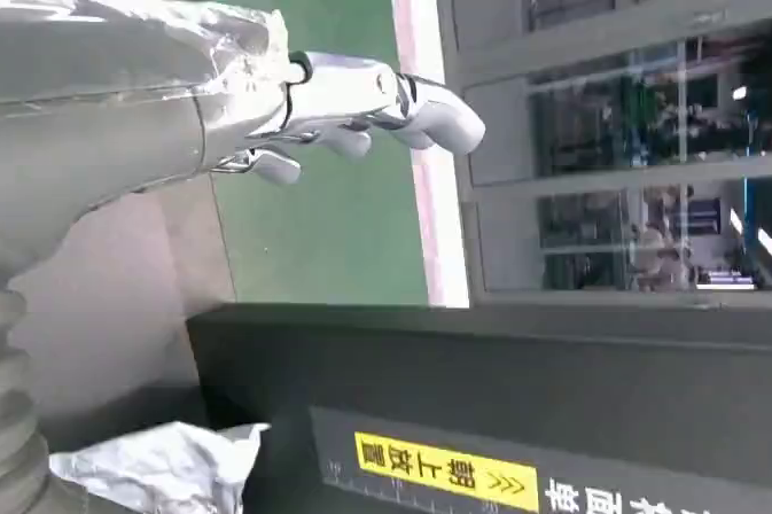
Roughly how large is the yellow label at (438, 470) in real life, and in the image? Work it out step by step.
Actual size ≈ 9.1 cm
Opposite edges: (358, 454), (537, 490)
Size in the image = √((537 - 358)² + (490 - 454)²) = 183 px
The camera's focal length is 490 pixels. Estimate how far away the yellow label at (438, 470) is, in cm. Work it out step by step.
Depth = focal length · actual size / size in the image = 490 · 9.1 / 183 = 24.4 cm
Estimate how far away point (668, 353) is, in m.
0.169
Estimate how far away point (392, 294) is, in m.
0.602
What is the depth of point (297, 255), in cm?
43.7
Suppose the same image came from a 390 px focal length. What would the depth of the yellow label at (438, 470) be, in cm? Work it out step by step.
Depth = focal length · actual size / size in the image = 390 · 9.1 / 183 = 19.4 cm
